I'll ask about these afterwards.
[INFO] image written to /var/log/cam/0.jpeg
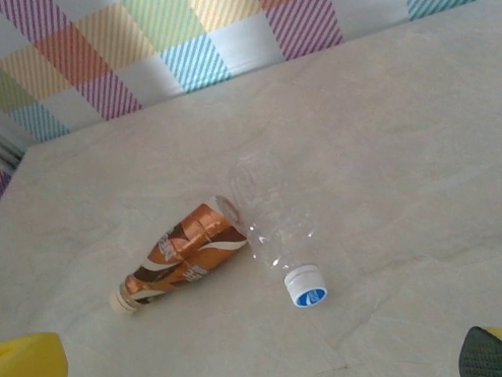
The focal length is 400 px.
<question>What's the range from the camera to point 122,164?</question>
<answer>61.5cm</answer>
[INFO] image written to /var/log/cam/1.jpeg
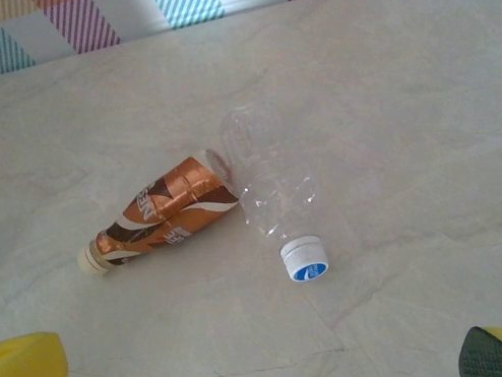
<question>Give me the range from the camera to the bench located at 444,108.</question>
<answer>35.6cm</answer>
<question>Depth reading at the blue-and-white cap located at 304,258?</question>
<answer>28.0cm</answer>
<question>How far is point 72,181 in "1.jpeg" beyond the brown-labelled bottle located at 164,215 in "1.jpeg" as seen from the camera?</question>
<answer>14.5cm</answer>
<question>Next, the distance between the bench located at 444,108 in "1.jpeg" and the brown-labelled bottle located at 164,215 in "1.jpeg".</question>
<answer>26.4cm</answer>
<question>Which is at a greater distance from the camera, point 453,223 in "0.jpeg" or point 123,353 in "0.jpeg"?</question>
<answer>point 123,353 in "0.jpeg"</answer>
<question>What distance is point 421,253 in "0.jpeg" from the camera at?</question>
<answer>33.5cm</answer>
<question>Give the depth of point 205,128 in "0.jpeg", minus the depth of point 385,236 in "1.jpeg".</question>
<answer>26.2cm</answer>
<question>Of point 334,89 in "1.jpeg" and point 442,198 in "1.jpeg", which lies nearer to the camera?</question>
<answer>point 442,198 in "1.jpeg"</answer>
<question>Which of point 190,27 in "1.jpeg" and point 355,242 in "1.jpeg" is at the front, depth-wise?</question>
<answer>point 355,242 in "1.jpeg"</answer>
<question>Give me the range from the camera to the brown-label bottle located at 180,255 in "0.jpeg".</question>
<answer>38.4cm</answer>
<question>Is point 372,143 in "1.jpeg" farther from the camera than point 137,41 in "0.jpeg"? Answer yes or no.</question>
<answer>no</answer>
